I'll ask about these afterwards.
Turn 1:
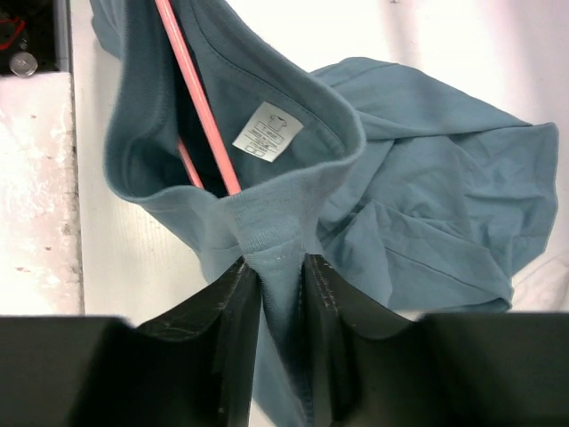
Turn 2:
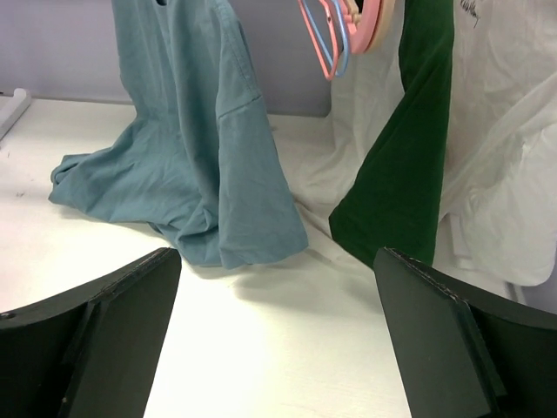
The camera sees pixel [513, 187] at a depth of 313 millimetres.
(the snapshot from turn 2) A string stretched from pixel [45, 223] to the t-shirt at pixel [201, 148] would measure 342 millimetres.
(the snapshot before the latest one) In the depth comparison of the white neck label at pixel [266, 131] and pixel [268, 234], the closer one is pixel [268, 234].
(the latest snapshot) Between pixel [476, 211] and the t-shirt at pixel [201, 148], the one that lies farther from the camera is the t-shirt at pixel [201, 148].
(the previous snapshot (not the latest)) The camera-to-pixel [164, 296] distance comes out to 389 millimetres.
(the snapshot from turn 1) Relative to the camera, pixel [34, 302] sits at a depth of 380 millimetres.
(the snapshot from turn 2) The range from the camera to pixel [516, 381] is 62 millimetres.
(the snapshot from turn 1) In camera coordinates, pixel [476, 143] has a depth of 416 millimetres.
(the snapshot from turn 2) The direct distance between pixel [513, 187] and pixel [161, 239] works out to 470 millimetres.
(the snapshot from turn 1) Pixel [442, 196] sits 393 millimetres from the camera.
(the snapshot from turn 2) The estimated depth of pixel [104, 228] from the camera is 565 millimetres.
